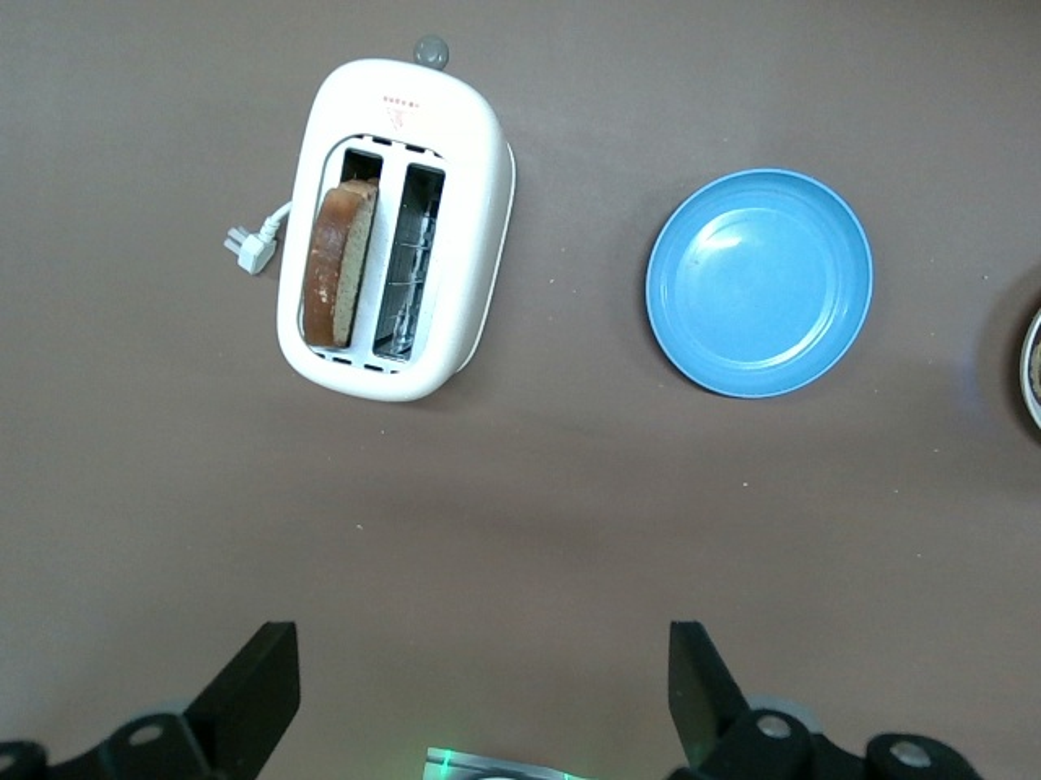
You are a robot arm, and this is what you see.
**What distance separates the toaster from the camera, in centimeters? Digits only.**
39.7

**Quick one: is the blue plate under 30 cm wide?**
Yes.

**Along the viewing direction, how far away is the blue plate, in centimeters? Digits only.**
55.7

